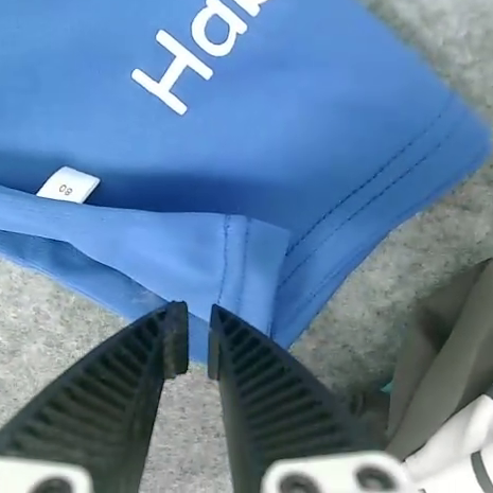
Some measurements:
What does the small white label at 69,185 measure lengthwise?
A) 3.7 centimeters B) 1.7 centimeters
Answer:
B
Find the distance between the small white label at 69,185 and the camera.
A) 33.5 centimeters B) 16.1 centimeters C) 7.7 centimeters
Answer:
B
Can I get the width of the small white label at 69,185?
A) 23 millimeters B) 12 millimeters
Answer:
B
